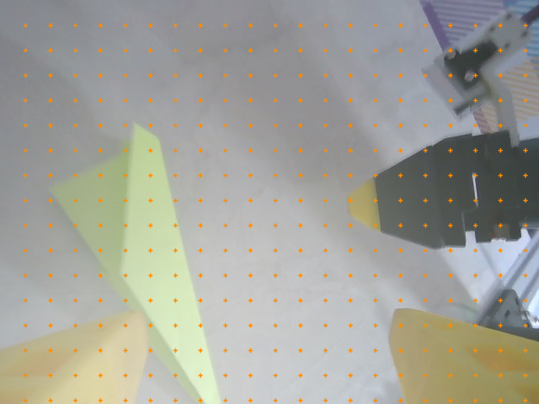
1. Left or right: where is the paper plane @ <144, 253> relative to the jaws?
Confirmed: left.
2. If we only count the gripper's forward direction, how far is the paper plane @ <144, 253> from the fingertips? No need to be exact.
It's 9 cm.
